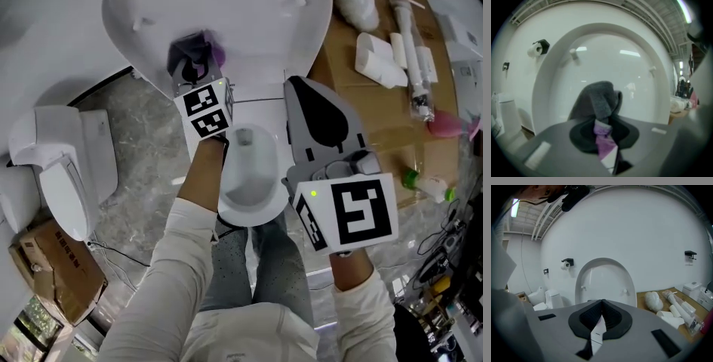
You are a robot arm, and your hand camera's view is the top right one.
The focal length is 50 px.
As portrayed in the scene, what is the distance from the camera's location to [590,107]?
10.3 cm

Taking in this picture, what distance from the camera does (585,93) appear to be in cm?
10.5

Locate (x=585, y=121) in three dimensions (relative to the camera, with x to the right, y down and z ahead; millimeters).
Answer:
(-25, 49, 69)

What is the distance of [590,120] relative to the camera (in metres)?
0.074

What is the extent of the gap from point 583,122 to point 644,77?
0.658 feet

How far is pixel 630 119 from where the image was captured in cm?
6.9

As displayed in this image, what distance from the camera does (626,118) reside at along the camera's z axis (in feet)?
0.241

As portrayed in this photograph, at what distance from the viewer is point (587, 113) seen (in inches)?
4.04

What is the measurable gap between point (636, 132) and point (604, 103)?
68 millimetres

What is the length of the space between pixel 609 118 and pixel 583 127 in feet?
0.163

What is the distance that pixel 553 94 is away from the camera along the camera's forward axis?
0.320ft

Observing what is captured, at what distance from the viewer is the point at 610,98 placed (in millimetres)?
106

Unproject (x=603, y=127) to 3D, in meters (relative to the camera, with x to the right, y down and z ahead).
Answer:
(0.003, 0.066, 0.076)

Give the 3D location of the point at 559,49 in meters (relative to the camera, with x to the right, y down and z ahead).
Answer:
(-0.097, -0.089, 0.083)

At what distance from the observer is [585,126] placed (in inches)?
2.44
